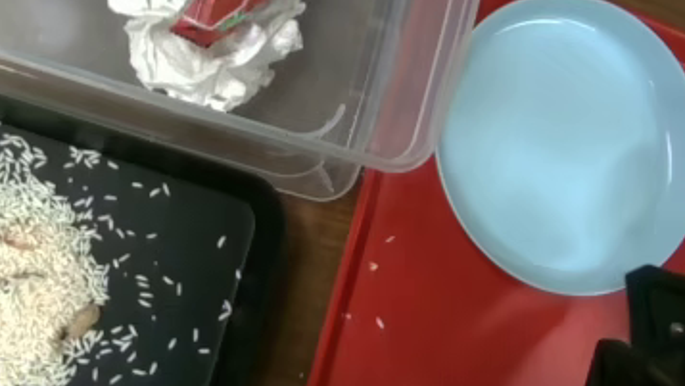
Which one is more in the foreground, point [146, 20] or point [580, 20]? Checking point [146, 20] against point [580, 20], the one with less depth is point [146, 20].
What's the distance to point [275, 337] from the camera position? The distance from the camera to point [275, 337] is 13.8 inches.
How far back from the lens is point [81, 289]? The distance between the lens and point [81, 289] is 12.6 inches.
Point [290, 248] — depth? The distance between the lens and point [290, 248] is 14.1 inches.
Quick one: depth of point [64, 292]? Point [64, 292] appears at a camera distance of 12.5 inches.
